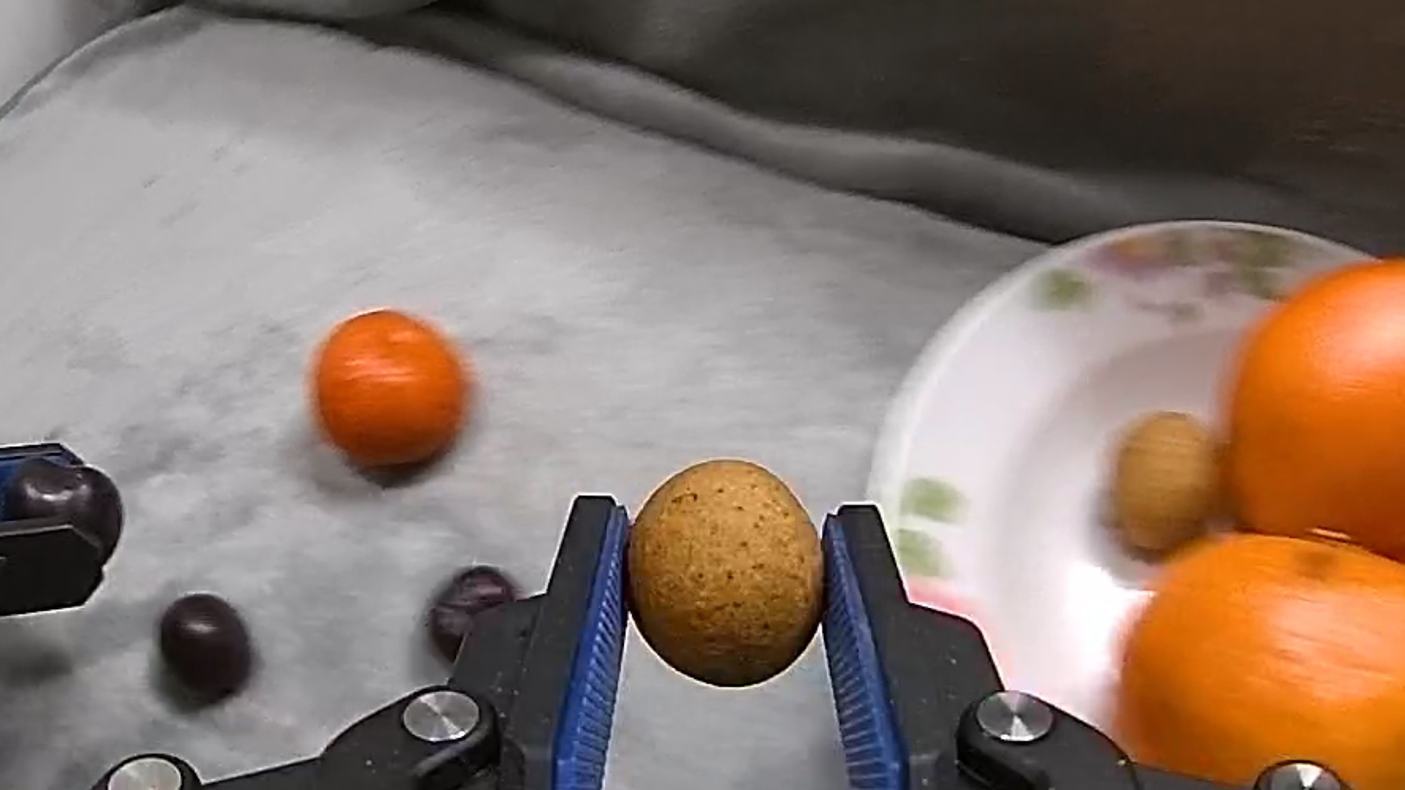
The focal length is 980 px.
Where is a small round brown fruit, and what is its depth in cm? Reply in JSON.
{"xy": [719, 545], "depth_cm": 10.9}
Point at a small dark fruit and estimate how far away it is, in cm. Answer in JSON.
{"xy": [209, 653], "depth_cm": 18.8}
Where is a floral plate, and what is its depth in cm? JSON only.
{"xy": [992, 467], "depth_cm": 20.3}
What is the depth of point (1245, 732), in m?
0.114
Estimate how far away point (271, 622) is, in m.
0.208
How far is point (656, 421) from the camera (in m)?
0.241
